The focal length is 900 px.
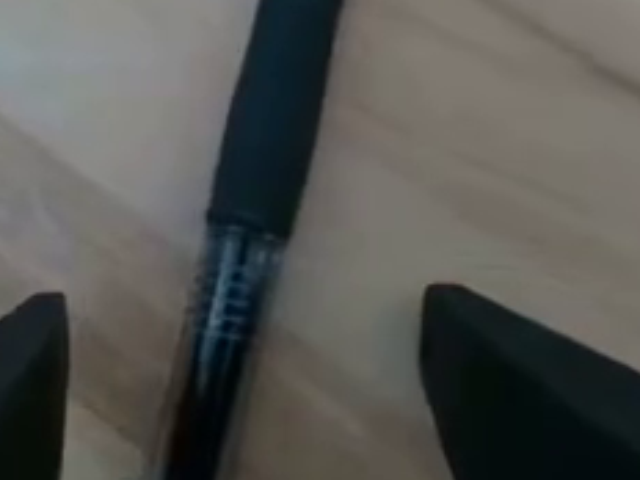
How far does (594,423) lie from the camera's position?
0.256 ft

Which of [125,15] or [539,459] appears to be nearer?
[539,459]

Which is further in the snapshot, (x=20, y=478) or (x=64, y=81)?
(x=64, y=81)

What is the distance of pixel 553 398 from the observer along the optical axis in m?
0.084

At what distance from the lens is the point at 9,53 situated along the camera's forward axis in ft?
0.363

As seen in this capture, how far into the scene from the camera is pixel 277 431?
0.354 ft

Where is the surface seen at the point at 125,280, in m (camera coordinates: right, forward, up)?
(-0.024, 0.108, -0.005)

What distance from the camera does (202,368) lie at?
0.104m

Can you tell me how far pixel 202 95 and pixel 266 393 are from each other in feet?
0.122

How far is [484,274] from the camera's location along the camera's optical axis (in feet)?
0.363

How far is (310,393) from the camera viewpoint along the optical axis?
0.109 metres

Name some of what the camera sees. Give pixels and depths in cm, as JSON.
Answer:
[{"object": "black pen", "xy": [249, 194], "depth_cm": 10.5}]

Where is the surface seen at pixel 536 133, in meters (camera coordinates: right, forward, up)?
(0.025, 0.113, 0.013)

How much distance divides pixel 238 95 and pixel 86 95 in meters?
0.020

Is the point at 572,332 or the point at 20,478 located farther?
the point at 572,332

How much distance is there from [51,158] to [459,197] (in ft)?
0.166

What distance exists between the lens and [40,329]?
9.0 centimetres

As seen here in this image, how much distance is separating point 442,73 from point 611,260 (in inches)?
1.15
